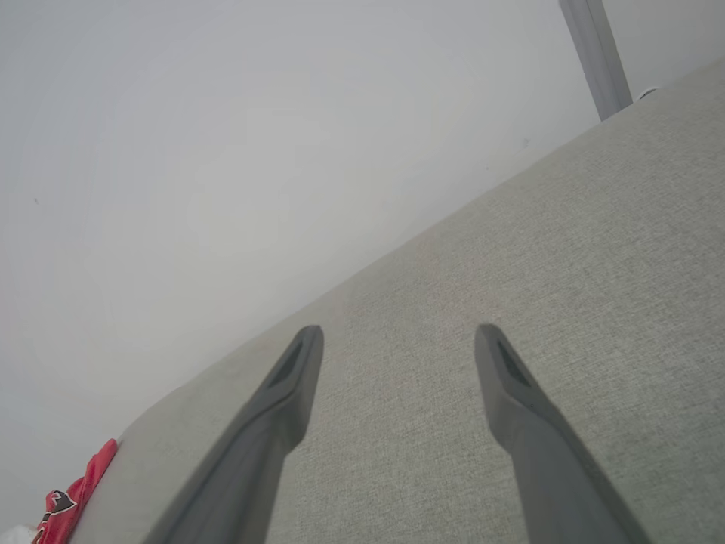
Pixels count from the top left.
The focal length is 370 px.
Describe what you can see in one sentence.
Two grey gripper fingers point toward a grey fabric-covered surface in front of a pale wall, with a bit of red cloth-like material at the lower left.
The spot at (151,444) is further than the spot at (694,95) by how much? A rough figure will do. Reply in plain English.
The distance from the camera to the spot at (151,444) minus the distance to the spot at (694,95) comes out to 24 centimetres.
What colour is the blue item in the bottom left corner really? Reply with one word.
Red
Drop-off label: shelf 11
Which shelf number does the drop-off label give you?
Shelf 11
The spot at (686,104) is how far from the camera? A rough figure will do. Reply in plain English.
Looking through the camera, the spot at (686,104) is about 29 centimetres away.
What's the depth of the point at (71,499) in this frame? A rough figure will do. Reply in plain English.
The camera is separated from the point at (71,499) by 53 centimetres.
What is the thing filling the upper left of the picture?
It is a plain, pale wall.
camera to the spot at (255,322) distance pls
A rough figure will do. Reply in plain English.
In this image, the depth of the spot at (255,322) is roughly 72 centimetres.
